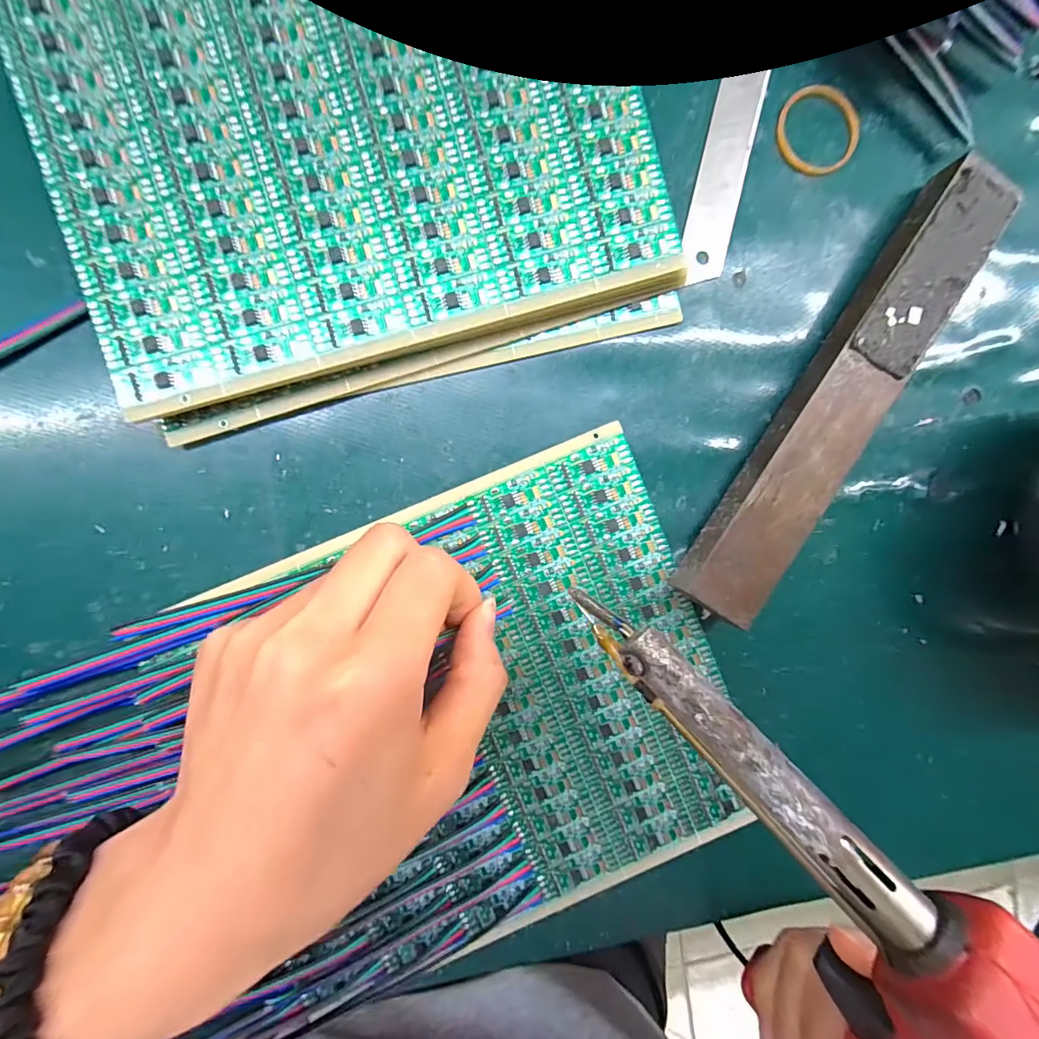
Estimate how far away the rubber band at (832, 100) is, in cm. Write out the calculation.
Edge pixels: (817, 84), (817, 177)
Actual size ~ 3.6 cm
Apparent size = 177 - 84 = 93 px
Focal length ~ 460 px
Depth = focal length * actual size / apparent size = 460 * 3.6 / 93 = 17.8 cm
